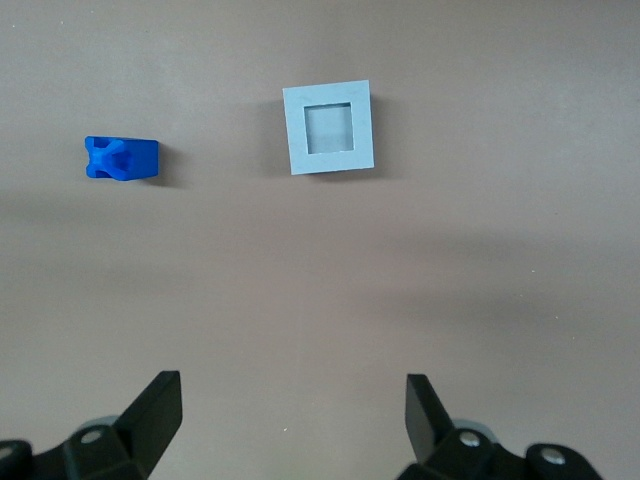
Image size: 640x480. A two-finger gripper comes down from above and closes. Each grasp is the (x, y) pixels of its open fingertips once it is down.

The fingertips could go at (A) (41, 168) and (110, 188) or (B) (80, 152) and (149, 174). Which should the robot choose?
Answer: B

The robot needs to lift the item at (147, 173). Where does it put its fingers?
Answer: [[112, 183], [113, 131]]

